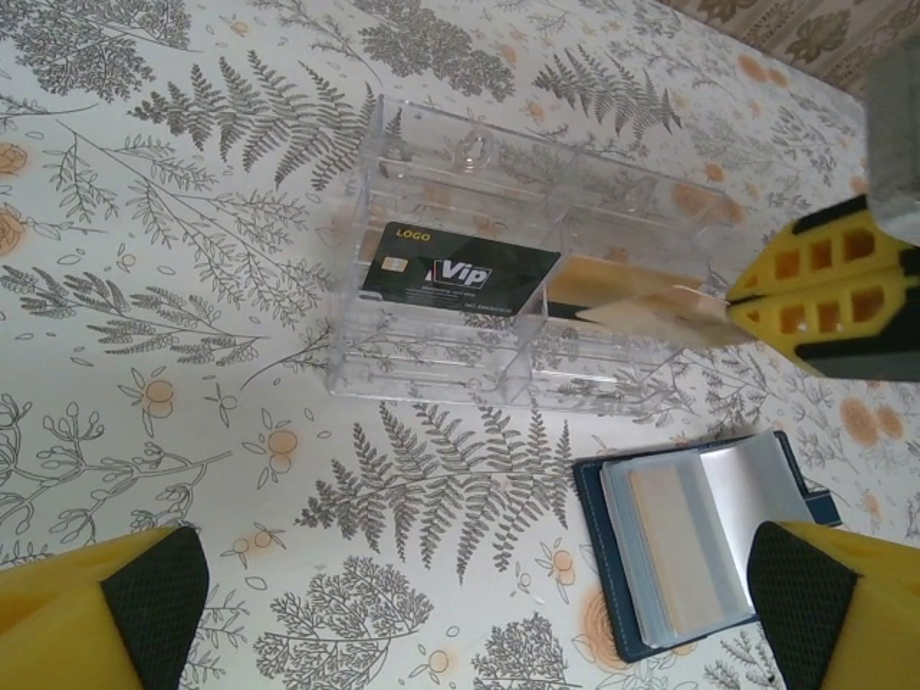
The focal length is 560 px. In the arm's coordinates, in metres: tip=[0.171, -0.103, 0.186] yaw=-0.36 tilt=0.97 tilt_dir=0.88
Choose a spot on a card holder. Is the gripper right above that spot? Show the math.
Card holder: at (627, 633)
Spot straight below the gripper: (301, 591)
Offset right in the image ≈ 0.165 m
Offset up in the image ≈ -0.020 m
Image right, in the arm's axes = (cos(yaw), sin(yaw)) = (cos(-0.36), sin(-0.36)) = (0.936, -0.352)
Image up, in the arm's axes = (-sin(yaw), cos(yaw)) = (0.352, 0.936)
Move = offset right · image right + offset up · image up = 0.165 · (0.936, -0.352) + (-0.020) · (0.352, 0.936) = (0.147, -0.077) m
New position = tip + move = (0.171, -0.103) + (0.147, -0.077) = (0.318, -0.180) m
Length of the move = √(0.147² + (-0.077)²) = 0.166 m
Lined up (within 0.02 m)? 0.166 ≥ 0.02, so no
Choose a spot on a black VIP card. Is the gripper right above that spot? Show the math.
Black VIP card: at (423, 266)
Spot straight below the gripper: (301, 591)
Offset right in the image ≈ 0.032 m
Offset up in the image ≈ 0.139 m
Image right, in the arm's axes = (cos(yaw), sin(yaw)) = (cos(-0.36), sin(-0.36)) = (0.936, -0.352)
Image up, in the arm's axes = (-sin(yaw), cos(yaw)) = (0.352, 0.936)
Move = offset right · image right + offset up · image up = 0.032 · (0.936, -0.352) + 0.139 · (0.352, 0.936) = (0.079, 0.119) m
New position = tip + move = (0.171, -0.103) + (0.079, 0.119) = (0.250, 0.016) m
Length of the move = √(0.079² + 0.119²) = 0.143 m
Lined up (within 0.02 m)? 0.143 ≥ 0.02, so no
